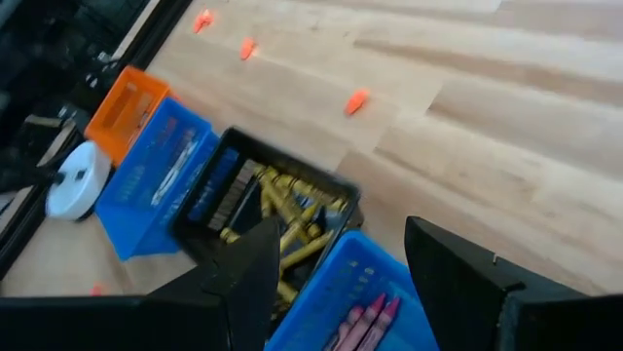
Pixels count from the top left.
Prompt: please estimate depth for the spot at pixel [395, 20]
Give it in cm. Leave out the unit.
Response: 30.8

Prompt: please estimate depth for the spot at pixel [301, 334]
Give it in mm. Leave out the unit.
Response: 197

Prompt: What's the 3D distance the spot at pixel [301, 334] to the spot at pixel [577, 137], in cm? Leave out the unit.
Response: 21.3

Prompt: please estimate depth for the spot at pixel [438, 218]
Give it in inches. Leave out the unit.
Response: 8.7

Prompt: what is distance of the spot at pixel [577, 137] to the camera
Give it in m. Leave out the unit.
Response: 0.197

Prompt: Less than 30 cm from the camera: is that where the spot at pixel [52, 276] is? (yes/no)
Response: no

